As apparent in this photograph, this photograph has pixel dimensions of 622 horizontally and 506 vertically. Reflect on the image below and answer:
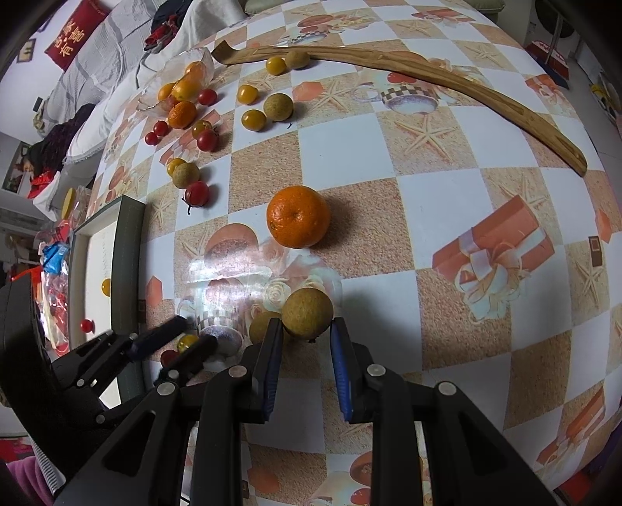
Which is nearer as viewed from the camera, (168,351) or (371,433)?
(371,433)

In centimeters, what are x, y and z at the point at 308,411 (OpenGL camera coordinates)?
(0.2, -10.0, -14.3)

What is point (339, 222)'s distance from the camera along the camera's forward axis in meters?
0.16

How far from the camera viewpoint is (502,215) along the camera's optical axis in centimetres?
11.9

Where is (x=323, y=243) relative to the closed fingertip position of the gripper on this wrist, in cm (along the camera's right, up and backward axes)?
(1.1, 5.1, -2.8)

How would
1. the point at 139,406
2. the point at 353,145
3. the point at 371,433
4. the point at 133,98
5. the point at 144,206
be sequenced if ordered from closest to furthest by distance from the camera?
the point at 139,406
the point at 371,433
the point at 353,145
the point at 144,206
the point at 133,98

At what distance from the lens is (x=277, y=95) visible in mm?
164

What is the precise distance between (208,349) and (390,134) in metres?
0.21

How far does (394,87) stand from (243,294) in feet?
0.71

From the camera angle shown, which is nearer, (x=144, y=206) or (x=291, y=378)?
(x=291, y=378)

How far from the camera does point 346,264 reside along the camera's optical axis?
15.0cm

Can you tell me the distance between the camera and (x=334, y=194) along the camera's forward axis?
0.16 meters

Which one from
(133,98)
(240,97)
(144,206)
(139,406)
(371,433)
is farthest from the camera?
(133,98)

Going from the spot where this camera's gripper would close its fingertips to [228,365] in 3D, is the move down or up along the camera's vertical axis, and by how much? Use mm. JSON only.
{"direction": "down", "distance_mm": 41}

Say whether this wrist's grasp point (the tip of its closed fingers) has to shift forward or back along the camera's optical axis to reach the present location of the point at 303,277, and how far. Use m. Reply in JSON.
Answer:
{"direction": "forward", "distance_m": 0.029}

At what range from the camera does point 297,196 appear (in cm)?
13.3

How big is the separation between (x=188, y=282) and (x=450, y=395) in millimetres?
201

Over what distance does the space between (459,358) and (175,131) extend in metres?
0.37

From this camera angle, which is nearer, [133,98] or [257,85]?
[257,85]

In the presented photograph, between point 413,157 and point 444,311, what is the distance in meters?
0.11

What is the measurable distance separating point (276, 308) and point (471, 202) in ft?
0.50

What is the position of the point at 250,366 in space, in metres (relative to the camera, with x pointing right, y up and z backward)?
(-0.021, -0.038, -0.084)

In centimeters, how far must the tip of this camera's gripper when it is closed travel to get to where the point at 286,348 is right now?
3.5

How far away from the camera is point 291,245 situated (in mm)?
143

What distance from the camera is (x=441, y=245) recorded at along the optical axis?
0.13 meters

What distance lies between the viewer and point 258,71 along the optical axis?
21.1 cm

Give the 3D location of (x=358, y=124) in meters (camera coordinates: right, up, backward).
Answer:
(0.042, 0.111, -0.161)
